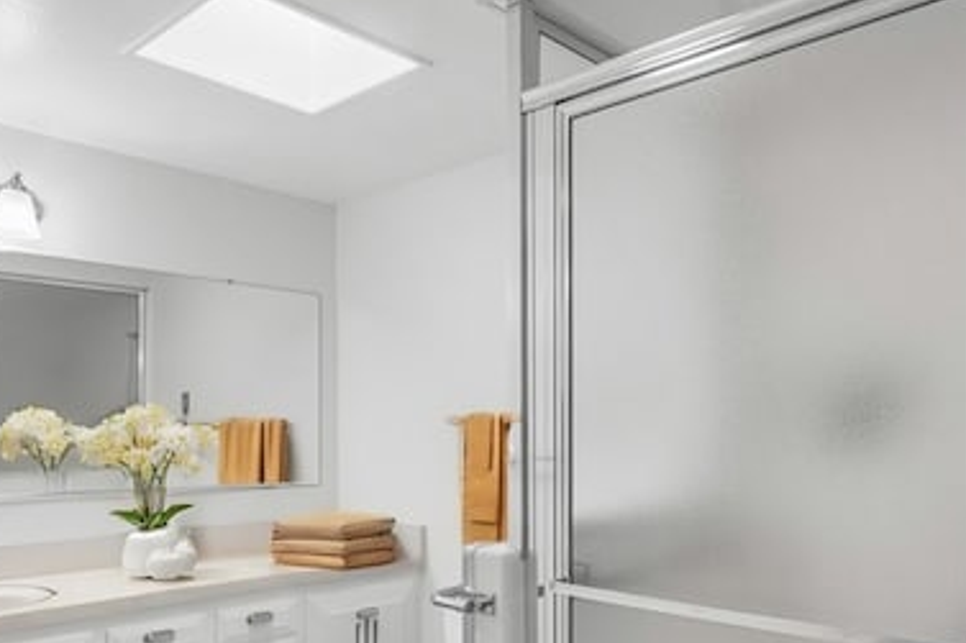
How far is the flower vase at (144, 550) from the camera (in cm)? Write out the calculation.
Edge pixels: (170, 527), (126, 576)
Physical size ≈ 22.3 cm
Apparent size = sqrt((170 - 126)^2 + (576 - 527)^2) = 66 px
Focal length ≈ 820 px
Depth = focal length * physical size / apparent size = 820 * 22.3 / 66 = 277.1 cm
